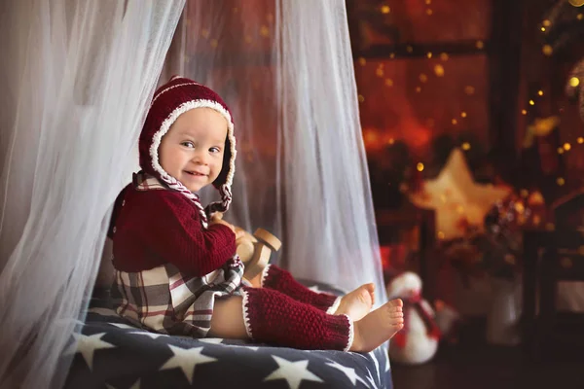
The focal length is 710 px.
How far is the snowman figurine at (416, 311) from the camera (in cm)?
239.8
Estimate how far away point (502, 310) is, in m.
2.689
